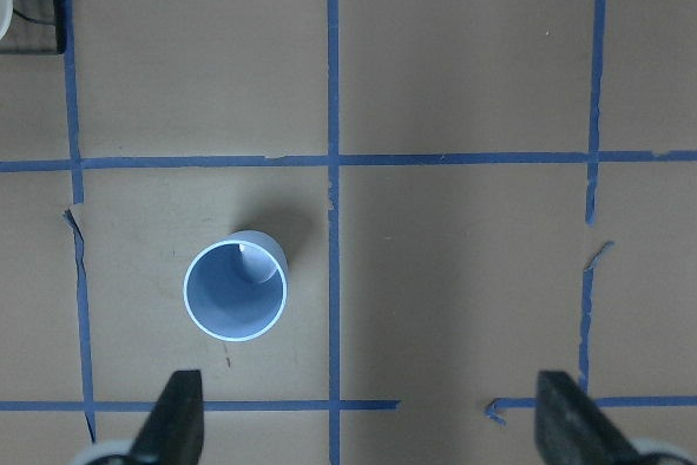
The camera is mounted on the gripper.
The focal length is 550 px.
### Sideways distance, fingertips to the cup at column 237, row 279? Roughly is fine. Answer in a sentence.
The horizontal offset in the image from the tool tip to the cup at column 237, row 279 is 4 inches to the left.

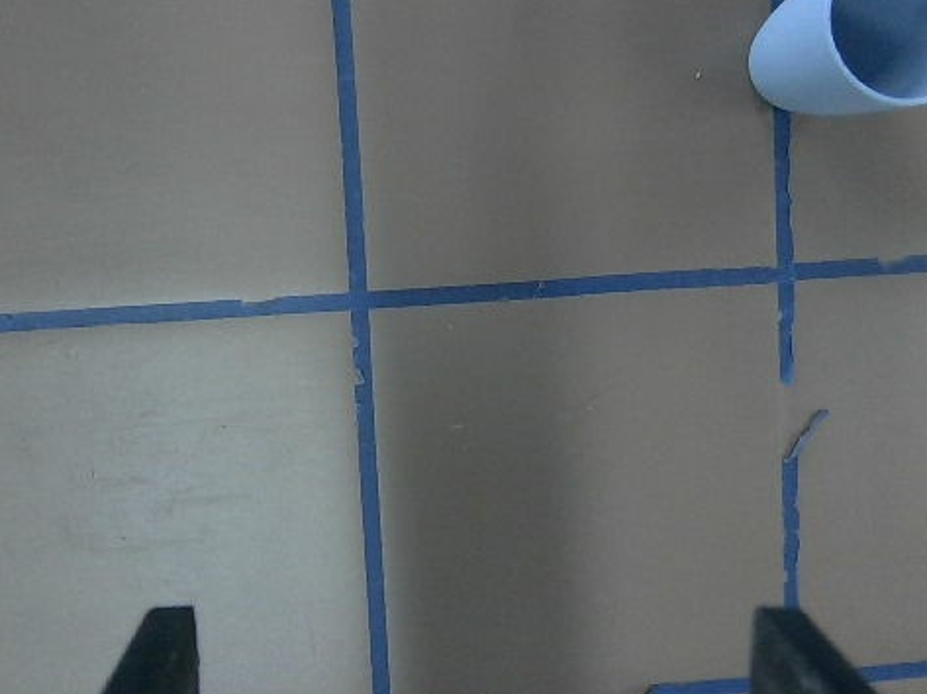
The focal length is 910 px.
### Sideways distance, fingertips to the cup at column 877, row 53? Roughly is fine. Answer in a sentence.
The horizontal offset in the image from the tool tip to the cup at column 877, row 53 is 9 inches to the right.

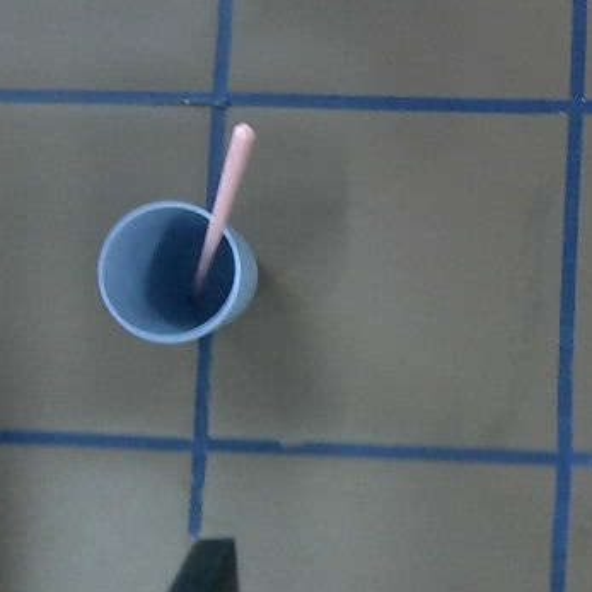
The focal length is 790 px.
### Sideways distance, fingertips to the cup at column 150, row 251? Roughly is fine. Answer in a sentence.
The horizontal offset in the image from the tool tip to the cup at column 150, row 251 is 7 inches to the left.

